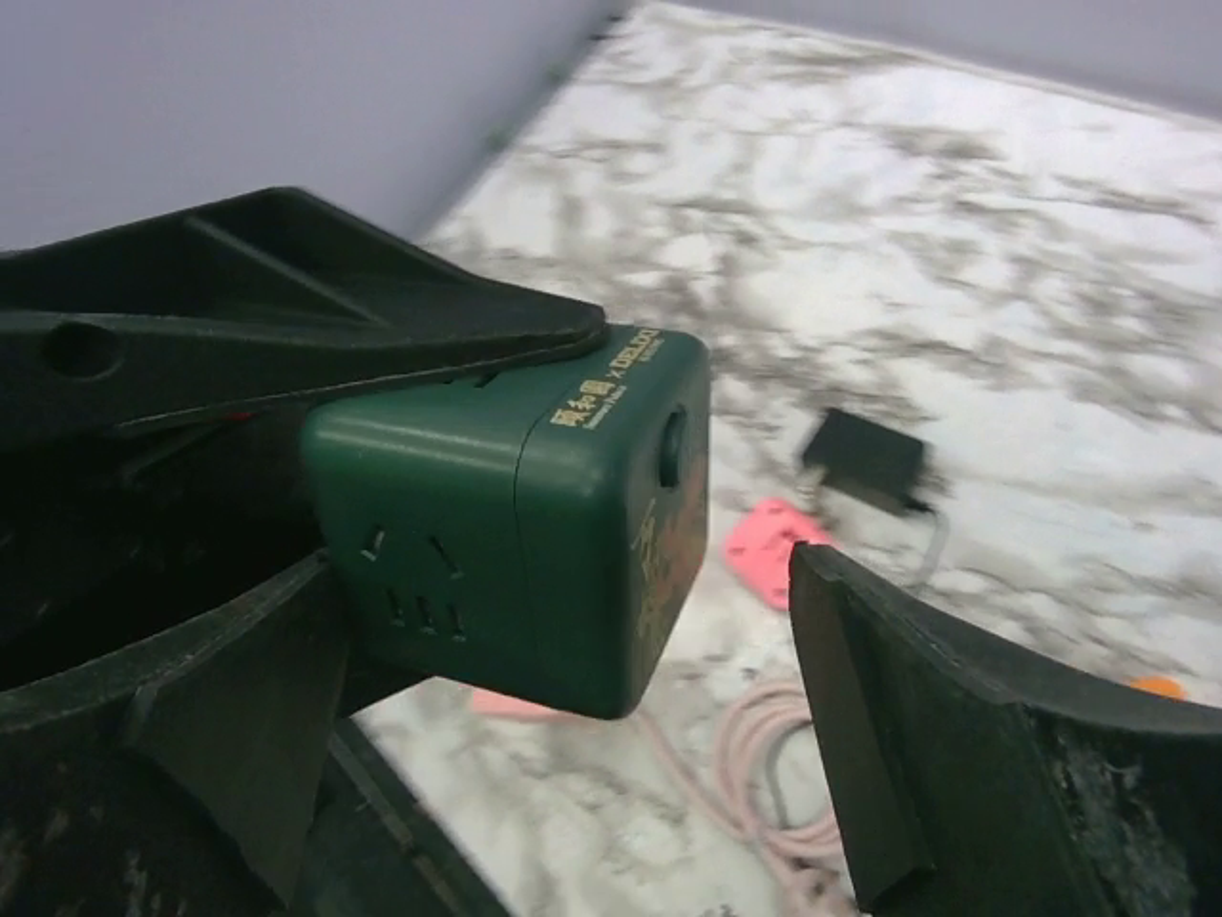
**Going by the picture, should the black adapter plug be shifted right or left to make it more off-centre?**
Right

**If the camera turned away from the black adapter plug by mistake, from which edge of the view would the black adapter plug leave, right or left?**
Right

**Taking error as where the robot ended minus where it should be, in image x increasing rightward: if it should be at the pink square socket block at 760,543 but ended at the dark green socket cube at 516,516, is the error positive or negative?**
Negative

**Does the pink square socket block at 760,543 miss out on being the more distant of it and the dark green socket cube at 516,516 from the lens?**
No

**Filling the blank in 'the dark green socket cube at 516,516 is to the ___ of the pink square socket block at 760,543', which word makes it false, right or left?**
Right

